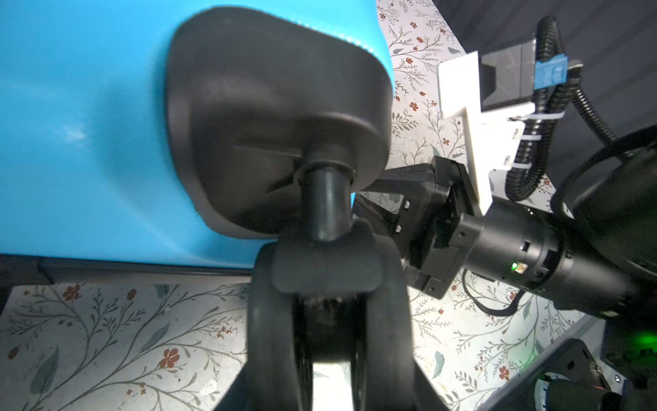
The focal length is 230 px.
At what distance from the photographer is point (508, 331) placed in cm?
30.2

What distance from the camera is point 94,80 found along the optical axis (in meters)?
0.057

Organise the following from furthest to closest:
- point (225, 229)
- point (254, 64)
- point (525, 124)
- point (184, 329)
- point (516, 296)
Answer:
point (516, 296) > point (184, 329) > point (525, 124) > point (225, 229) > point (254, 64)

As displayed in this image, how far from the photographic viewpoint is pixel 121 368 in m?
0.200

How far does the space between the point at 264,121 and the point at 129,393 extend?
0.874 feet

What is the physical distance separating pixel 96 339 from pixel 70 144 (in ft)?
0.763

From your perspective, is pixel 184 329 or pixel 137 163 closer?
pixel 137 163

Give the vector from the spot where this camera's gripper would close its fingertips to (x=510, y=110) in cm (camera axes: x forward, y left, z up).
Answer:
(3.3, -10.1, 10.0)

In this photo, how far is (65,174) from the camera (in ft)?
0.212

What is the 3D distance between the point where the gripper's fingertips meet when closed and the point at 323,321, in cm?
4.2

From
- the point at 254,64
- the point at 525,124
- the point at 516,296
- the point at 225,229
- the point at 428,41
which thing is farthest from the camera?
the point at 428,41

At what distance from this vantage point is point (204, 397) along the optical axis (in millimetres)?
207

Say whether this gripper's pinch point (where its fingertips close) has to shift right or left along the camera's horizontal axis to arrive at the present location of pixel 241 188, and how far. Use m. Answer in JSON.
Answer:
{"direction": "left", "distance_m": 0.027}

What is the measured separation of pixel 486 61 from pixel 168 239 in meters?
0.169

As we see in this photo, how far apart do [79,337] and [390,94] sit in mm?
303

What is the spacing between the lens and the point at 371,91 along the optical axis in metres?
0.066

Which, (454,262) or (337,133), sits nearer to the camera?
(337,133)

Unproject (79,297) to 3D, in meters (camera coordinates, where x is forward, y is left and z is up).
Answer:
(0.208, 0.227, -0.078)

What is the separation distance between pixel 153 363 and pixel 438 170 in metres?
0.291

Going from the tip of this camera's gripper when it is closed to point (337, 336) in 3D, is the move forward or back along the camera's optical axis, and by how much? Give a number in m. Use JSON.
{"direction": "back", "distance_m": 0.032}

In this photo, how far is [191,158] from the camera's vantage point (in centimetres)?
6.4

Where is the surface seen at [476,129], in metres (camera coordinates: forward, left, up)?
(0.132, -0.085, 0.041)

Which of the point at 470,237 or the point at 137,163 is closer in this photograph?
the point at 137,163

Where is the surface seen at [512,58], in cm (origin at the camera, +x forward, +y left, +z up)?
(11.9, -9.5, 7.1)

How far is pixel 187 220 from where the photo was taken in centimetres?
8.4

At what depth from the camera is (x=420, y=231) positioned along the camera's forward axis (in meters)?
0.176
